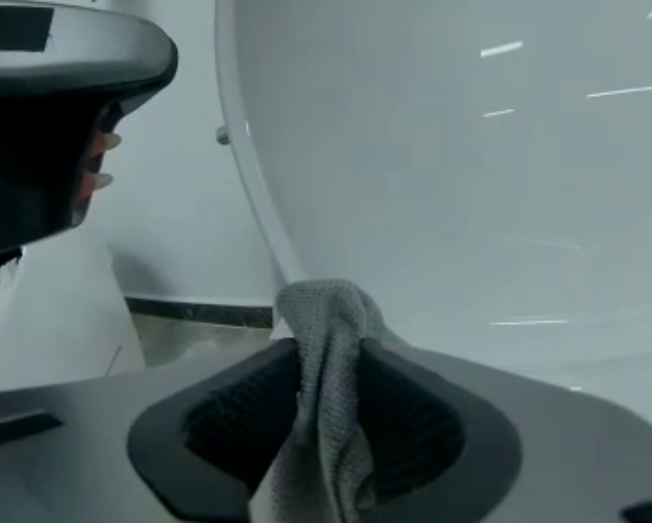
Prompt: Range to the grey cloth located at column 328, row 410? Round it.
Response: It's 11 centimetres away.

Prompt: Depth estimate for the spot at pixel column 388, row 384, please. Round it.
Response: I'd estimate 9 centimetres.

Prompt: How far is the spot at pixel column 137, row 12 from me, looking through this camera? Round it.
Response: About 43 centimetres from the camera.

